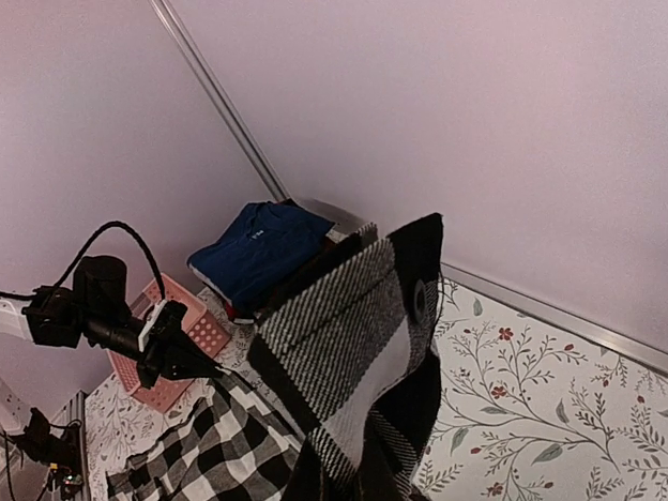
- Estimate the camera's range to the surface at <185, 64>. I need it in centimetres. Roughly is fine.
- 69 cm
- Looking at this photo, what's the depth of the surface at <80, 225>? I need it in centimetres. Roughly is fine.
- 66 cm
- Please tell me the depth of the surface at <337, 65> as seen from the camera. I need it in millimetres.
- 405 mm
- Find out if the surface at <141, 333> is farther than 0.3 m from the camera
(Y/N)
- Y
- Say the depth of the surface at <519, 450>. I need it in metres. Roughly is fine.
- 0.28 m
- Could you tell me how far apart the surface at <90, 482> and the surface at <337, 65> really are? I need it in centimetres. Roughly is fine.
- 81 cm
